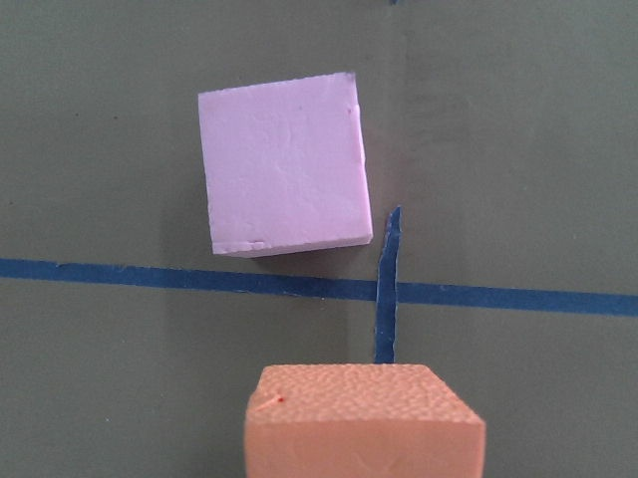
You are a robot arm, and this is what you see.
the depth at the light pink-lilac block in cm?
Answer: 17 cm
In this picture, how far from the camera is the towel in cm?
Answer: not found
